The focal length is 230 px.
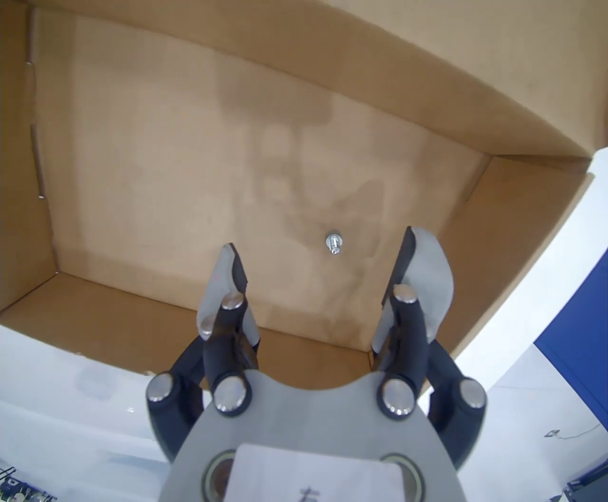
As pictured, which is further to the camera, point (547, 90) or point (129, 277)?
point (129, 277)

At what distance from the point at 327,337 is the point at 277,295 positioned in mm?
66

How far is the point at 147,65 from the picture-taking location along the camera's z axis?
0.406 ft

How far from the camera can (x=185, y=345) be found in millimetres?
174

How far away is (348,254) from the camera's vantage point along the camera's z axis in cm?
17.8

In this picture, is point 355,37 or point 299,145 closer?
point 355,37

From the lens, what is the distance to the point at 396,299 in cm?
8.4

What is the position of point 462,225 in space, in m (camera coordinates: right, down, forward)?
(0.104, -0.009, 0.159)

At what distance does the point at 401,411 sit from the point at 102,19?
0.745 feet

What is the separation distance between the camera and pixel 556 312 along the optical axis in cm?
21.7

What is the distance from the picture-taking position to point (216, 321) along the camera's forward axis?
83 mm

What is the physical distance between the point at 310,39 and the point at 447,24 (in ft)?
0.157

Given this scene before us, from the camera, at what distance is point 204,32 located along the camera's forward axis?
0.342 ft

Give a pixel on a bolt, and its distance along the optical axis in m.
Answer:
(332, 244), 0.171 m

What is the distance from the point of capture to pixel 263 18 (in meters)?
0.081

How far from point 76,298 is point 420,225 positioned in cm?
28.1

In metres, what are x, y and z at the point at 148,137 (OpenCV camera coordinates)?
(-0.107, -0.065, 0.141)

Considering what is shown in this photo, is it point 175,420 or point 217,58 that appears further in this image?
point 217,58
